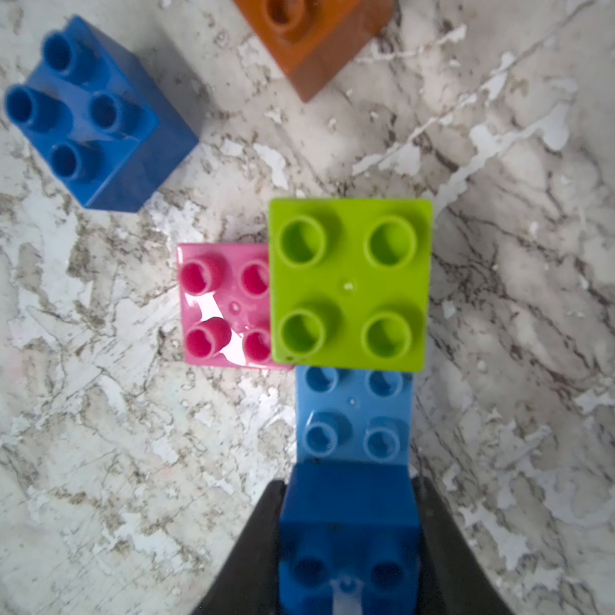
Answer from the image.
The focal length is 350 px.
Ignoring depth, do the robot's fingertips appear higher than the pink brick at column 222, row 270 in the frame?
No.
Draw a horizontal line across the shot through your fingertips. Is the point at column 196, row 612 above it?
No.
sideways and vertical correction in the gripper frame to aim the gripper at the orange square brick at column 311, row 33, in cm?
Left by 0.7cm, then up by 10.4cm.
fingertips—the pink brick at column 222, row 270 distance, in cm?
About 6.7cm.
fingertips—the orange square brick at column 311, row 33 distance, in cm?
About 10.9cm.
